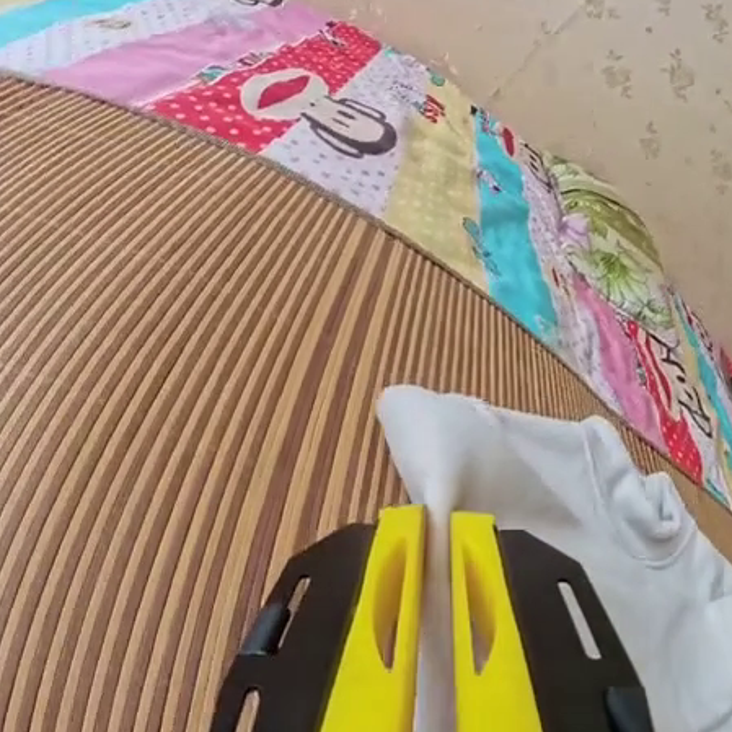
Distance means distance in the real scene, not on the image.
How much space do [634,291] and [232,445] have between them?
2.691ft

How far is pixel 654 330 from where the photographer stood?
78.4cm

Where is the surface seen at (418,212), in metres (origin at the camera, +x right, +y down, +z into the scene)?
(0.047, -0.156, 0.465)

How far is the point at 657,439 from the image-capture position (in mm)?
537

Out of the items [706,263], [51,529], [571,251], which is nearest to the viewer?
[51,529]

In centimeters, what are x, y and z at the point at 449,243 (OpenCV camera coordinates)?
(7.8, -12.4, 46.0)

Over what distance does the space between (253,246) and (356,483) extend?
0.17m

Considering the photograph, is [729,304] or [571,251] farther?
[729,304]

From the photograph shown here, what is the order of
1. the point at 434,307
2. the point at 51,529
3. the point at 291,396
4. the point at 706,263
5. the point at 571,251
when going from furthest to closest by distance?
1. the point at 706,263
2. the point at 571,251
3. the point at 434,307
4. the point at 291,396
5. the point at 51,529

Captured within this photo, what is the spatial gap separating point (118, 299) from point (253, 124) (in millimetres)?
279

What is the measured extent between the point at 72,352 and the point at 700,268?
146.6 cm

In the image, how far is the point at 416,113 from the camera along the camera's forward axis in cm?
73.9

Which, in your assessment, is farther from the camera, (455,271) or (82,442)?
(455,271)

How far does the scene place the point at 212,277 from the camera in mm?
262

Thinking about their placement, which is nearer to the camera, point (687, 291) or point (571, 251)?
point (571, 251)

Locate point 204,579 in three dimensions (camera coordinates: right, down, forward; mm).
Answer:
(-64, 76, 157)

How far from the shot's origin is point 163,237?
264 mm

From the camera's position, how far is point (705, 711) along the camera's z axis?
0.23 metres

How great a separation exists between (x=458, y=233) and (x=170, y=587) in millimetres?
442

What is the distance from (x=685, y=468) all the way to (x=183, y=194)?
66.2 cm

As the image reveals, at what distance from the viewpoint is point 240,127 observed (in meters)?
0.40

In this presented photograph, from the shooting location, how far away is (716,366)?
1064 mm

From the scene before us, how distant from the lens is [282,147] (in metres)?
0.41
